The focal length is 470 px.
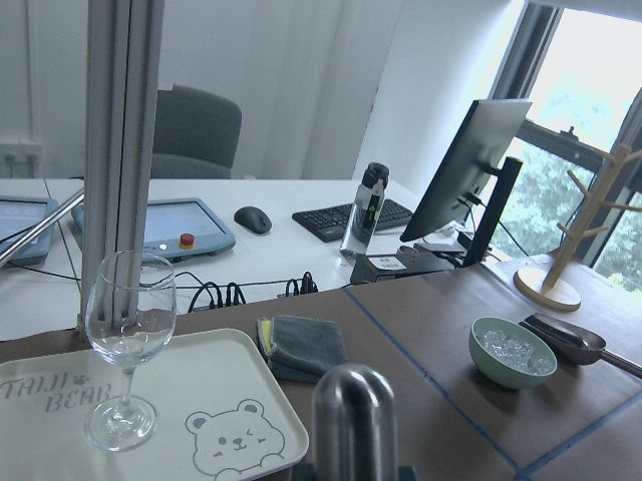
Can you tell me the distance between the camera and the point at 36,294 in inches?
30.64

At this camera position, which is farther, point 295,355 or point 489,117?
point 489,117

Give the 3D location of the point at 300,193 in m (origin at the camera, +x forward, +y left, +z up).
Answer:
(1.458, 0.066, 0.155)

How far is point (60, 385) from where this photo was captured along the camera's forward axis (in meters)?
0.51

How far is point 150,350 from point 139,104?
24.3 cm

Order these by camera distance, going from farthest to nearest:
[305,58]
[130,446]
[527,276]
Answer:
[305,58], [527,276], [130,446]

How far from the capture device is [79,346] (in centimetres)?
56.6

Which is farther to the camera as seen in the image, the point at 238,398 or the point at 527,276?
the point at 527,276

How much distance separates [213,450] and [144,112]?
0.36 m

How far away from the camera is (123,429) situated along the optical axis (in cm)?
48.1

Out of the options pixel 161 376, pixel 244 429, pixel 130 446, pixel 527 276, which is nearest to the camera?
pixel 130 446

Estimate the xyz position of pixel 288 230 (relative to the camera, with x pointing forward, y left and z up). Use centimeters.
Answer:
(121.2, 8.6, 3.2)

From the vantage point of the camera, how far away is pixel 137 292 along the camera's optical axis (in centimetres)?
40.0

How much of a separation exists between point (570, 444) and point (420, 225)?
0.50m

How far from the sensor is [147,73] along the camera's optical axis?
45.9 cm

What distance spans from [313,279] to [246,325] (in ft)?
1.22

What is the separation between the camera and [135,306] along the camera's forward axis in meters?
0.40

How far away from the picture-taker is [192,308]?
0.71m

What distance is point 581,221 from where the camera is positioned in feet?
3.31

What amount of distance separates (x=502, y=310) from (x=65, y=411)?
769mm

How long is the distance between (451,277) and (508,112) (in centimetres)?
42.0

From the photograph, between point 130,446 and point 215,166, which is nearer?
point 130,446

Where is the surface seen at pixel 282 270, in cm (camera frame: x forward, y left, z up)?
(103.5, 8.7, -5.9)
